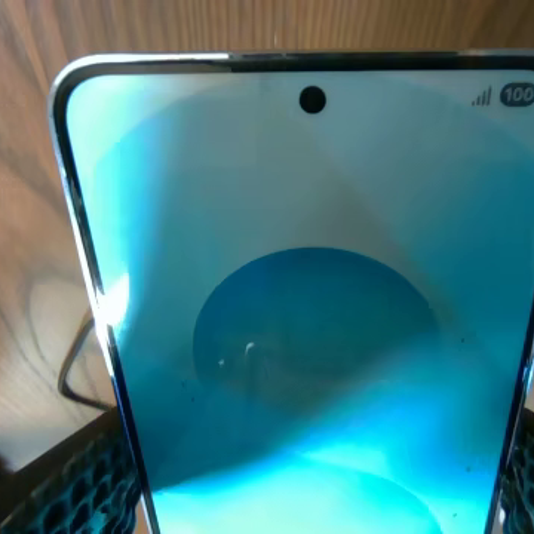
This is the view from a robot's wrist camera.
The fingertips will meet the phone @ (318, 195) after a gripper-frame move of 0.1 inches to the right, 2.0 inches up and 0.1 inches back.
